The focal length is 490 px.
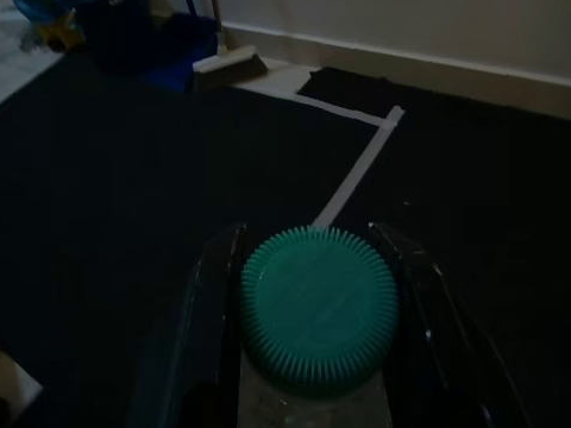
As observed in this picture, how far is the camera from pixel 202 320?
7.3 cm

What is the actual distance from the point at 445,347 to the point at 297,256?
28mm

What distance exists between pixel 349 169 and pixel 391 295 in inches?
45.87

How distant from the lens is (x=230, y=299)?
0.079 metres

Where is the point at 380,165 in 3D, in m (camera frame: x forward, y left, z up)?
(1.219, -0.239, 0.122)

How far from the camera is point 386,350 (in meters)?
0.078

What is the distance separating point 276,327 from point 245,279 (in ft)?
0.034

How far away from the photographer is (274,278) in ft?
0.273

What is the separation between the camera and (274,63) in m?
1.604

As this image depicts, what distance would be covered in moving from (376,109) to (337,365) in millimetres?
1345

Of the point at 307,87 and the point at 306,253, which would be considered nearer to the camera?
the point at 306,253

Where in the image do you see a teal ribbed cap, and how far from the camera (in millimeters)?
(318, 307), 79 millimeters

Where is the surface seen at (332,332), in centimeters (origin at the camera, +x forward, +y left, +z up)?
(7.7, -0.7, -1.9)

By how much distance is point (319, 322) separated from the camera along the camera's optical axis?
0.078 metres

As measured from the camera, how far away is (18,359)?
1.054m

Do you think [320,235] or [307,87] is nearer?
[320,235]

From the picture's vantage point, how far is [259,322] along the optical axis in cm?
7.9
